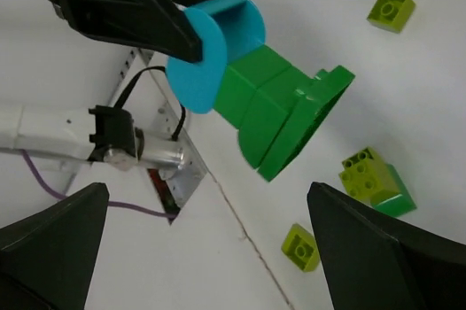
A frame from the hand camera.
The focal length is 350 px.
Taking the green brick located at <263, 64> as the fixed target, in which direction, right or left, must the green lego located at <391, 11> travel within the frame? left
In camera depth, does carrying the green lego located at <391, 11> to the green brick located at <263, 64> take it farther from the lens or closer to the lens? closer
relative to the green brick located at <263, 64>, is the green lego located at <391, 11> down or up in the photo up
